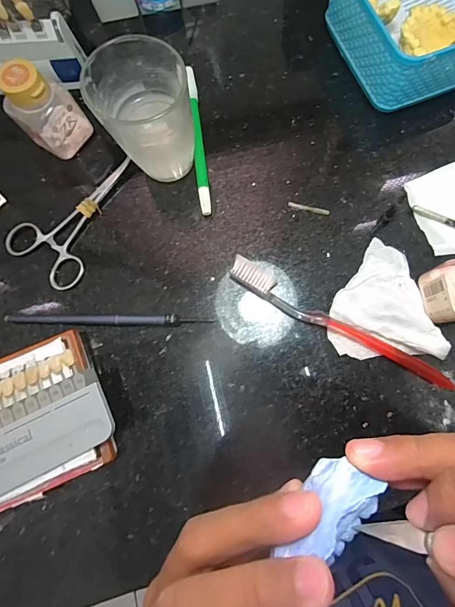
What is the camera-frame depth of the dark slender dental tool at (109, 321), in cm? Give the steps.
Opposite edges: (5, 321), (215, 321)
Actual span across the view ≈ 16.2 cm
Span in the image = 215 - 5 = 210 px
Focal length ≈ 360 px
Distance from the camera = focal length * actual span / span in the image = 360 * 16.2 / 210 = 27.8 cm
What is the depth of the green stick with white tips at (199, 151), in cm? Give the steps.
Opposite edges: (188, 66), (207, 217)
Actual span across the view ≈ 13.4 cm
Span in the image = sqrt((207 - 188)^2 + (217 - 66)^2) = 152 px
Distance from the camera = focal length * actual span / span in the image = 360 * 13.4 / 152 = 31.7 cm
